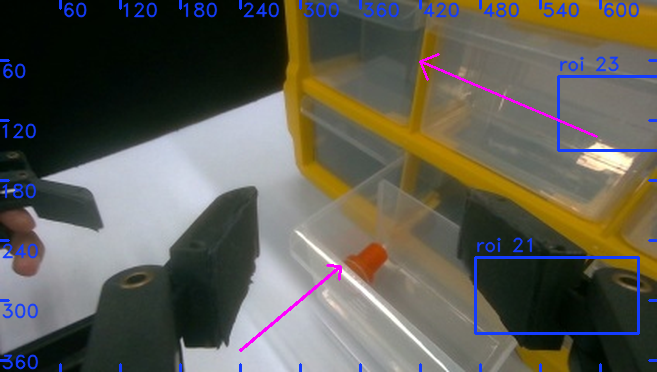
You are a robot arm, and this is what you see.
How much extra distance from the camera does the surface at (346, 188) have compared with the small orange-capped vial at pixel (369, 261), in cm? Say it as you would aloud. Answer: Nine centimetres
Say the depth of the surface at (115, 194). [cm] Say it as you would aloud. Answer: Thirty-seven centimetres
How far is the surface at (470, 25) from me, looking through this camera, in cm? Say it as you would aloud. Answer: Seventeen centimetres
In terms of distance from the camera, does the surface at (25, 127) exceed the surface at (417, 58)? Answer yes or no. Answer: Yes
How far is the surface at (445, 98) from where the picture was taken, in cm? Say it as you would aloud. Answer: Twenty-one centimetres
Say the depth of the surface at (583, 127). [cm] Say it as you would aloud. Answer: Sixteen centimetres
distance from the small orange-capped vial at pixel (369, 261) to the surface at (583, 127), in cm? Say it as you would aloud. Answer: Fifteen centimetres
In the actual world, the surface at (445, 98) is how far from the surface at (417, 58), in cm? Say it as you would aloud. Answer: Three centimetres
